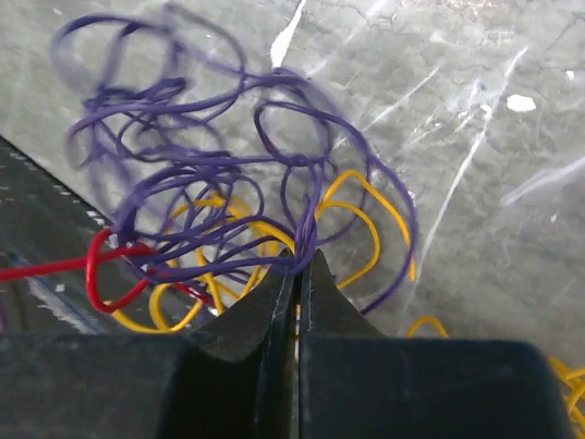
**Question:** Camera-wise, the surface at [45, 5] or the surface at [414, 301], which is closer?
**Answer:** the surface at [414, 301]

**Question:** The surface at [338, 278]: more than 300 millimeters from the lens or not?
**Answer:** no

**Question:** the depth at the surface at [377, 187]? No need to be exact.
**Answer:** ~156 millimeters

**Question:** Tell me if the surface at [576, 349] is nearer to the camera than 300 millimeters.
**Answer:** yes

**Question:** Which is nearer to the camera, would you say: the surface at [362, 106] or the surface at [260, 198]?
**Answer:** the surface at [362, 106]

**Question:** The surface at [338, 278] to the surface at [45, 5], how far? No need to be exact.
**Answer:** ~196 millimeters

